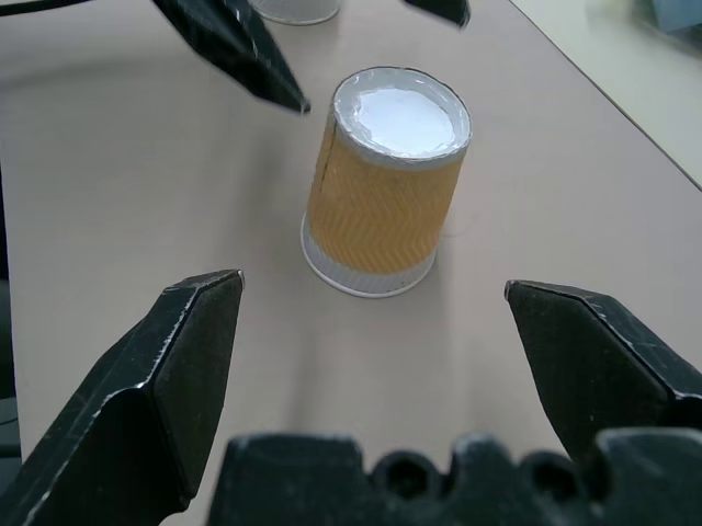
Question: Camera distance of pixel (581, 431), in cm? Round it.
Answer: 7 cm, roughly.

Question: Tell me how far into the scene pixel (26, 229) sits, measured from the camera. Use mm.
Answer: It's roughly 201 mm from the lens.

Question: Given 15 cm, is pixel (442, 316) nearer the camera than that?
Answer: No.

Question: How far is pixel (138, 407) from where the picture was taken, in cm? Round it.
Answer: Its depth is about 6 cm.

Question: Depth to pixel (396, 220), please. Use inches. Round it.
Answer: Pixel (396, 220) sits about 7 in away.

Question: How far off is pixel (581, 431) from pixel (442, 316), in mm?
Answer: Estimated: 135 mm.

